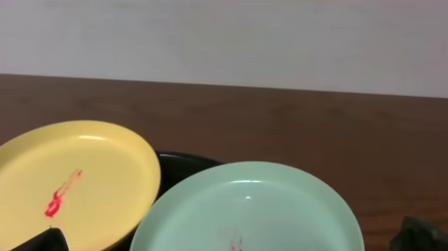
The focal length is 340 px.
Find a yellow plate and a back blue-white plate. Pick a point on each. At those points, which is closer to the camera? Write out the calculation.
Yellow plate: pixel (62, 186), depth ~ 34.4 cm
Back blue-white plate: pixel (246, 238), depth ~ 28.8 cm
Depths: 28.8 < 34.4
Answer: back blue-white plate
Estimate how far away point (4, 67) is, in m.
0.674
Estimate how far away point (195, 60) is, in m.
0.613
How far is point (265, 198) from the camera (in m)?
0.321
